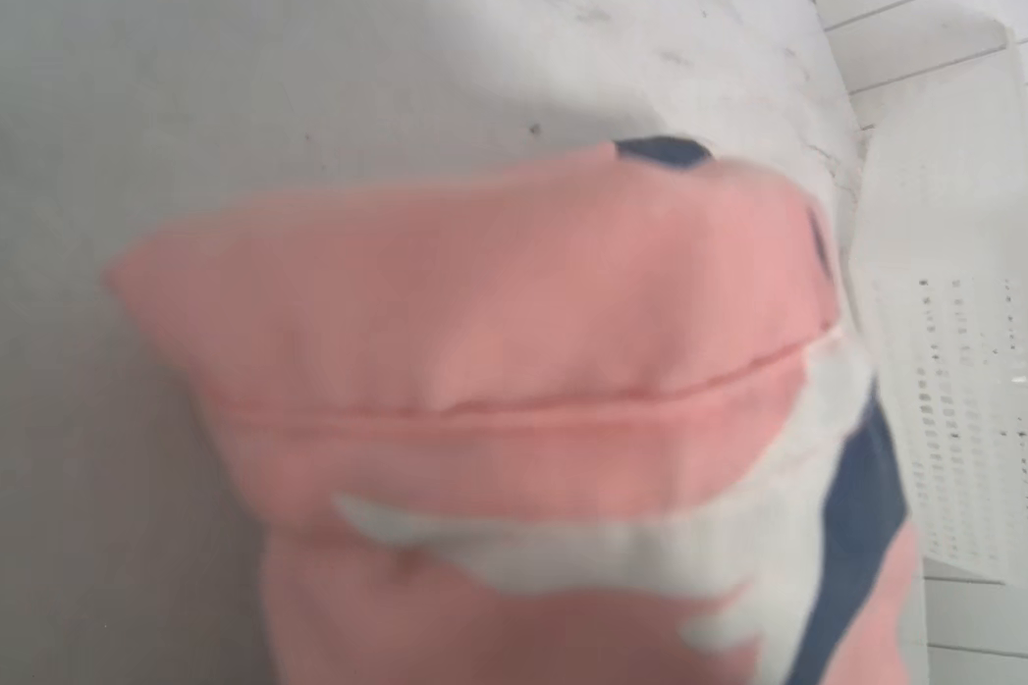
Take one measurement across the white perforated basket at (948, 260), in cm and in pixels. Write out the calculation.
Actual span ≈ 35.3 cm
Opposite edges: (933, 71), (969, 570)
Span in the image = √((969 − 933)² + (570 − 71)²) = 500 px
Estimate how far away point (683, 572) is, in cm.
6.2
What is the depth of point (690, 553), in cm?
6.1
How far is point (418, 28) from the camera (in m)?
0.12
